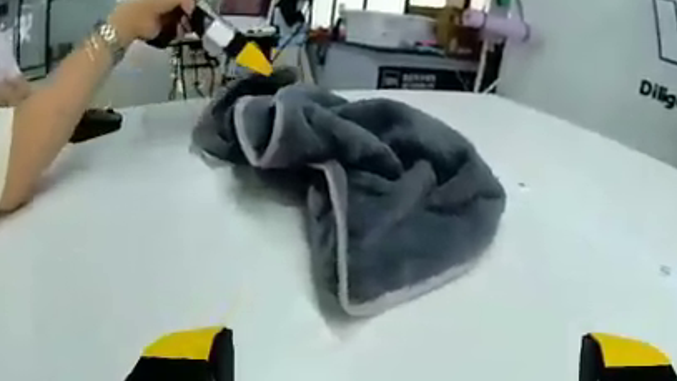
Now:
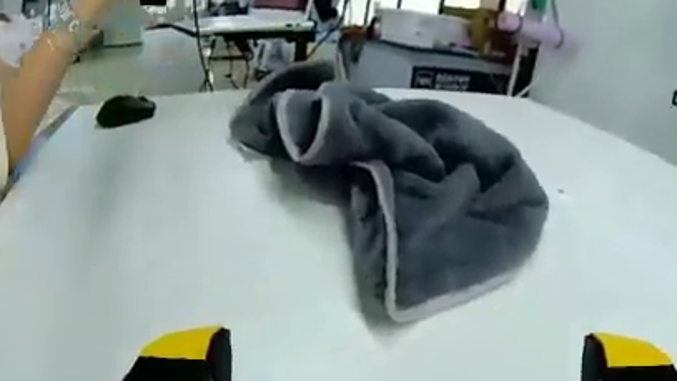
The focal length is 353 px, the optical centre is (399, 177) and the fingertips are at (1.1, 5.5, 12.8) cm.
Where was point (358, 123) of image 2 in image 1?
[312, 126]
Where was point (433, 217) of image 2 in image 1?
[389, 213]
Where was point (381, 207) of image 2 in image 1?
[333, 205]
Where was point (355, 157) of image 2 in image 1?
[310, 158]
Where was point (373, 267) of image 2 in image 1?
[326, 263]
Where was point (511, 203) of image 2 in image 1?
[467, 197]
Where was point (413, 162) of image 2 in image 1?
[368, 161]
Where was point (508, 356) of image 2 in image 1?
[468, 346]
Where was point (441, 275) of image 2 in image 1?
[399, 269]
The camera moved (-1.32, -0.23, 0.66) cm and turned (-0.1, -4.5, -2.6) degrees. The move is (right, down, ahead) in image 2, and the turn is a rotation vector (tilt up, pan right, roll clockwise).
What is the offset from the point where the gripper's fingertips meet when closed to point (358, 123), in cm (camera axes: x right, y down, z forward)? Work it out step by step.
In image 1: (312, 126)
Lens distortion: too large to triangulate
Depth by eye ~ 26.9 cm
Right of the camera = (x - centre x) * depth / focal length = (358 - 399) * 26.9 / 353 = -3.1 cm
Down from the camera = (y - centre y) * depth / focal length = (123 - 177) * 26.9 / 353 = -4.1 cm
From the fingertips = (right, down, depth) - fingertips = (-3.1, -4.1, 26.9) - (1.1, 5.5, 12.8) = (-4.2, -9.6, 14.1) cm
Is that point where the fingertips would close? no
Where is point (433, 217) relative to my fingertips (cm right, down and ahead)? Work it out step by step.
In image 1: (389, 213)
Lens distortion: small
Without the rotation = (389, 213) rotated by (0.1, 4.5, 2.6) degrees = (415, 213)
Disparity in x = 415 - 433 = -18 px
Pixels from centre = 415 - 399 = 16 px
Depth = (focal length * move right - pixels from centre * move ahead) / disparity = (353 * (-1.32) - 16 * 0.66) / (-18) = (-465.96 - 10.56) / (-18) = -476.52 / (-18) = 26.5 cm
Right of the camera = (x - centre x) * depth / focal length = (433 - 399) * 26.5 / 353 = 2.6 cm
Down from the camera = (y - centre y) * depth / focal length = (217 - 177) * 26.5 / 353 = 3.0 cm
From the fingertips = (right, down, depth) - fingertips = (2.6, 3.0, 26.5) - (1.1, 5.5, 12.8) = (1.5, -2.5, 13.7) cm
Is that point where the fingertips would close? no
